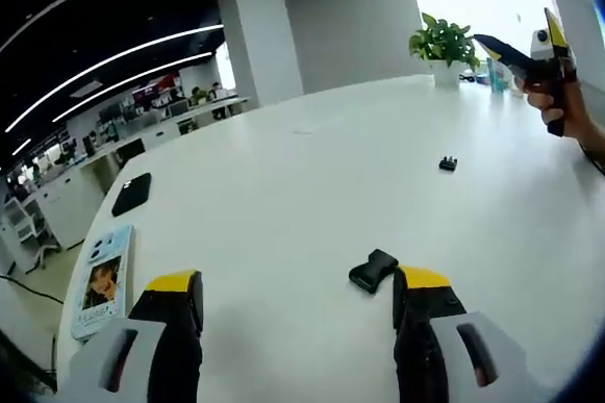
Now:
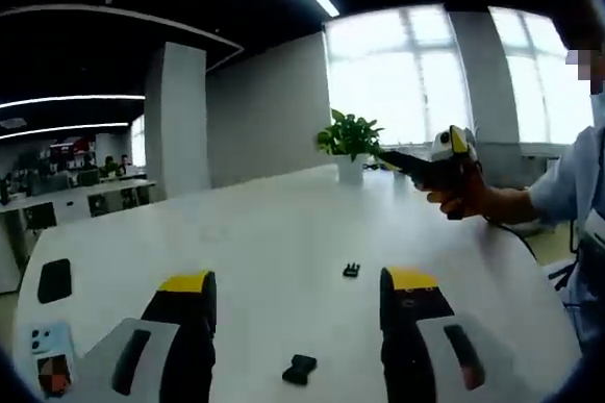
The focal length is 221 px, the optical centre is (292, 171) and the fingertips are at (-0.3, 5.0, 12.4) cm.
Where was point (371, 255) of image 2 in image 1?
[467, 157]
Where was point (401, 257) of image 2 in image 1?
[495, 172]
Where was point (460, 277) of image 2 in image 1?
[553, 206]
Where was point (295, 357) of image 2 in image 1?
[374, 252]
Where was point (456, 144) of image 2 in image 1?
[556, 36]
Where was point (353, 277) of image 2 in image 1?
[449, 171]
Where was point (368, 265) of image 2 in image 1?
[464, 164]
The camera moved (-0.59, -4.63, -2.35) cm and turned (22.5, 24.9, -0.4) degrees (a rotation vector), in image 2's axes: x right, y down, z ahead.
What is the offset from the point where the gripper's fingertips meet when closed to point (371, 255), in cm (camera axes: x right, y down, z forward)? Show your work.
Match in image 1: (467, 157)
Lens distortion: too large to triangulate
Depth ≈ 31.7 cm
Right of the camera ≈ 12.4 cm
Down from the camera ≈ 13.4 cm
From the fingertips = (right, down, depth) - fingertips = (12.4, 13.4, 31.7) - (-0.3, 5.0, 12.4) = (12.7, 8.4, 19.3) cm
Would the fingertips close on that exact spot? no
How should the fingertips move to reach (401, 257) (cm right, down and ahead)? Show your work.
Match in image 1: (495, 172)
Lens distortion: too large to triangulate
Depth ≈ 29.4 cm
Right of the camera ≈ 16.8 cm
Down from the camera ≈ 13.4 cm
From the fingertips = (right, down, depth) - fingertips = (16.8, 13.4, 29.4) - (-0.3, 5.0, 12.4) = (17.1, 8.4, 17.0) cm
Would the fingertips close on that exact spot? no
